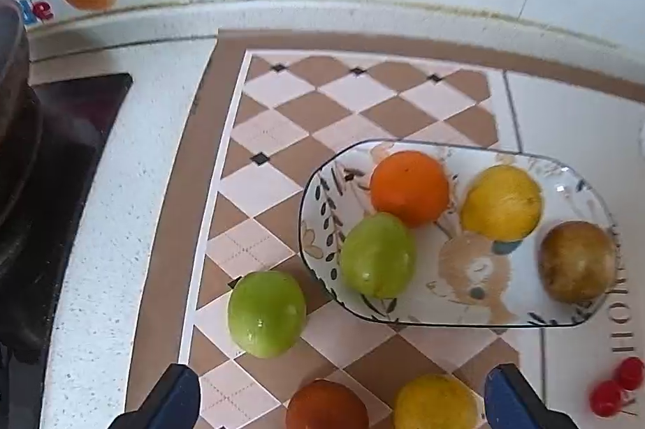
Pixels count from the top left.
If x increases rightward in the image, is the image x of the green fruit seen at [265, 305] minus the image x of the orange seen at [408, 185] negative or positive?
1. negative 2. positive
=> 1
Quick one: tapping the orange seen at [408, 185] to move it nearer the green fruit seen at [265, 305]. right or left side, as seen in the image?
1. right 2. left
=> 1
With y measured downward from the top of the image, whose center has the higher y number, the green fruit seen at [265, 305] or the orange seen at [408, 185]?
1. the green fruit 2. the orange
=> 1
With y measured downward from the top of the image, whose center has the lower y number, the orange seen at [408, 185] or the green fruit seen at [265, 305]?
1. the green fruit 2. the orange
=> 2
Which side edge of the image, left or right, would the patterned plate seen at [470, 279] reach first if pushed sideways along the shortest route out?
1. right 2. left
=> 1
